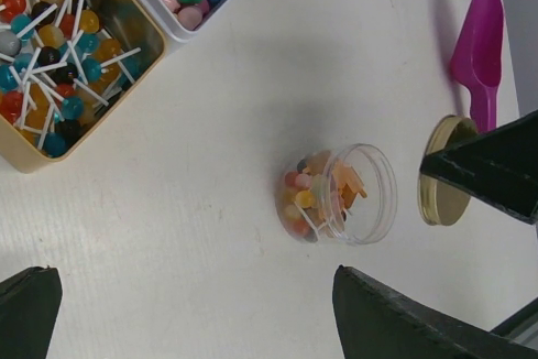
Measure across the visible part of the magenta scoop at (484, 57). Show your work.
Actual size: about 5.5 cm
Opposite edges: (454, 56), (501, 58)
Apparent size = sqrt((501 - 454)^2 + (58 - 56)^2) = 47 px
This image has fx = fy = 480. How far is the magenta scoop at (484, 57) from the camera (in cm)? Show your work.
Distance from the camera = focal length * actual size / apparent size = 480 * 5.5 / 47 = 56.2 cm
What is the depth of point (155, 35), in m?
0.296
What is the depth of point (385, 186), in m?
0.415
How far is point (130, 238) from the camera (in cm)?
32.9
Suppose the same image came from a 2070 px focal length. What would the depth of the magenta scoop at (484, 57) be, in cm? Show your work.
Distance from the camera = focal length * actual size / apparent size = 2070 * 5.5 / 47 = 242.2 cm
